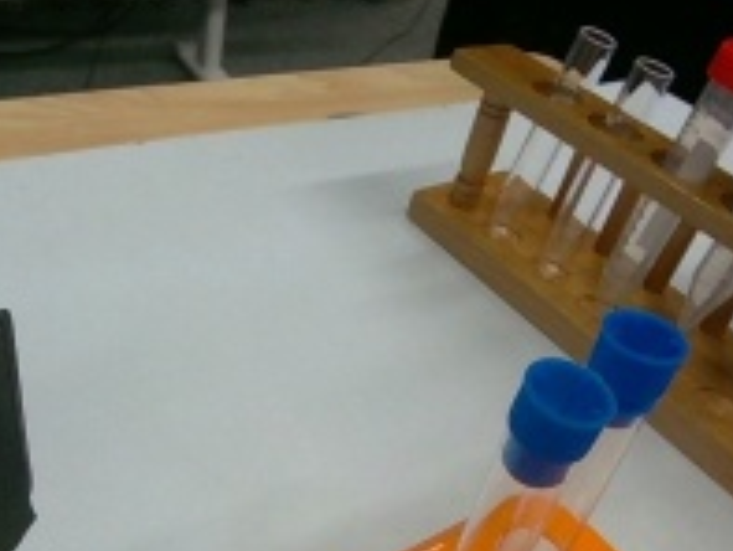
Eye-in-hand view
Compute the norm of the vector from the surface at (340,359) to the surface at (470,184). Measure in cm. approx. 11.7 cm
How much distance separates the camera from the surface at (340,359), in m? approx. 0.303 m
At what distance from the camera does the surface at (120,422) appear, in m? approx. 0.257 m
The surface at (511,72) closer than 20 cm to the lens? no
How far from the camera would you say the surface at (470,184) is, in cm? approx. 37.5 cm
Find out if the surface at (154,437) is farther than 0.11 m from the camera yes
